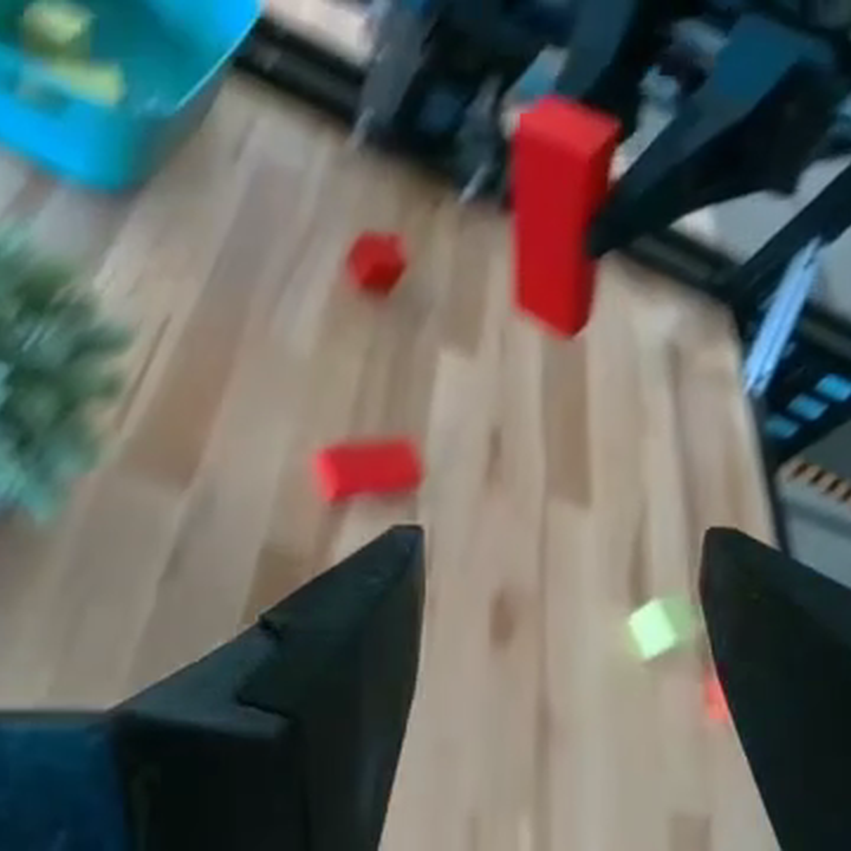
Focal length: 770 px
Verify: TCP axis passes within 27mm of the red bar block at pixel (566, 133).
no
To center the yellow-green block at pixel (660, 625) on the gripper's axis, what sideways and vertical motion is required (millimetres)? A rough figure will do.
It's 90mm to the right and 235mm down.
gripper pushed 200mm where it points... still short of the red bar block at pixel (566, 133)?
no
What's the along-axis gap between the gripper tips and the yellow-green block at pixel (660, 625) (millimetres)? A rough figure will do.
334mm forward.
